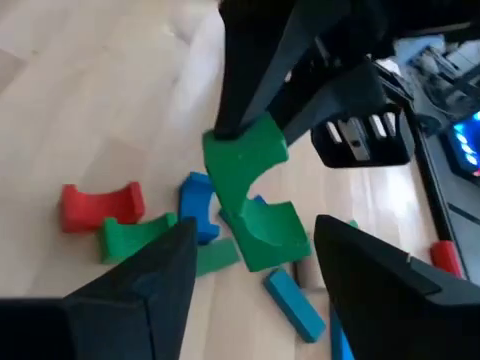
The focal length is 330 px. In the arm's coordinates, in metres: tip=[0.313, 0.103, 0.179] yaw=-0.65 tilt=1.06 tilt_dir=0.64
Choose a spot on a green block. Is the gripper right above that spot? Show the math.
Green block: pixel (218, 256)
Spot straight below the gripper: (124, 333)
Gap right in the picture ≈ 0.070 m
Gap up in the picture ≈ 0.070 m
Picture right, in the arm's axes = (cos(yaw), sin(yaw)) = (cos(-0.65), sin(-0.65)) = (0.796, -0.605)
Picture up, in the arm's axes = (-sin(yaw), cos(yaw)) = (0.605, 0.796)
Move = gap right × picture right + gap up × picture up = 0.070 × (0.796, -0.605) + 0.070 × (0.605, 0.796) = (0.098, 0.013) m
New position = tip + move = (0.313, 0.103) + (0.098, 0.013) = (0.411, 0.116) m
Distance to move = √(0.098² + 0.013²) = 0.099 m
Lined up (within 0.02 m)? 0.099 ≥ 0.02, so no
